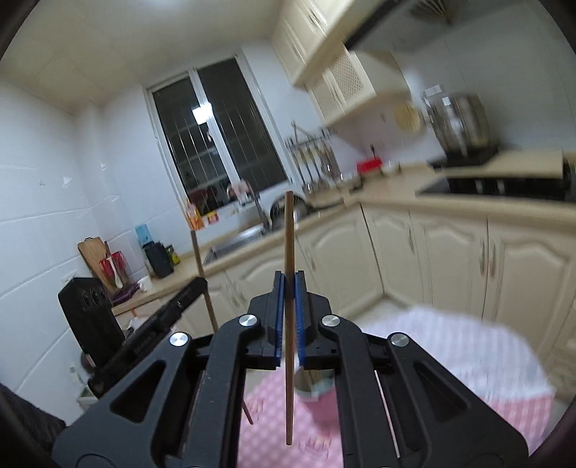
<question>distance from camera to the point at <307, 119> in feet? Return JSON.</question>
<answer>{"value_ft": 5.7}</answer>
<question>How far off is the point at <266, 265> from the point at <296, 127> in feet? Return JSON.</question>
<answer>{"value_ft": 3.8}</answer>
<question>What depth would a depth sensor at the camera report for the point at <215, 234> in feet? Return JSON.</question>
<answer>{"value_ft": 5.5}</answer>
<question>Work out how far the point at <252, 253> is from the camera's viewpoint. Answer in feet. Return JSON.</question>
<answer>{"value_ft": 3.8}</answer>
<question>I'd like the distance from the camera to the point at <257, 207>. Answer in feet. Return JSON.</question>
<answer>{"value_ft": 5.1}</answer>
<question>For the log: distance between the point at <257, 207> and the point at <252, 253> in feet? Return JSON.</question>
<answer>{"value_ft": 1.6}</answer>
<question>At what distance from the camera does the point at <258, 35> appear in feet? Return JSON.</question>
<answer>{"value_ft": 4.8}</answer>
<question>i need the depth for the point at <296, 127>
Answer in feet. Return JSON.</question>
<answer>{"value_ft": 5.6}</answer>
